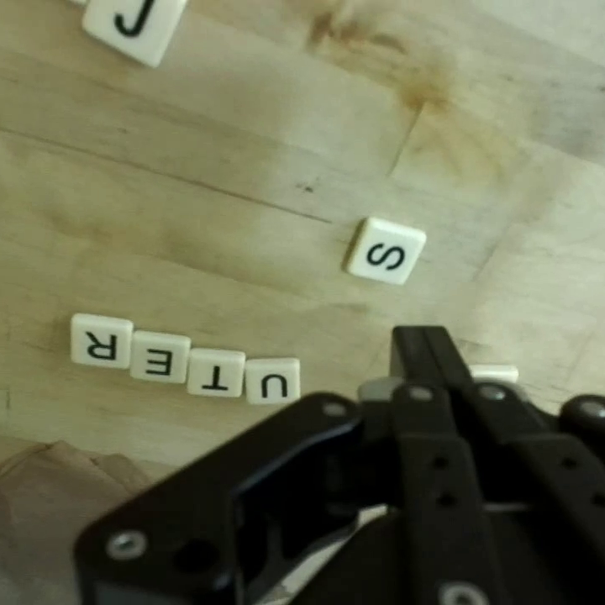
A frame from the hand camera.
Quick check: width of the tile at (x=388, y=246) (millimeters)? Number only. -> 20
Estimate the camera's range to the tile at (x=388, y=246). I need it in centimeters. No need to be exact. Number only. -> 19
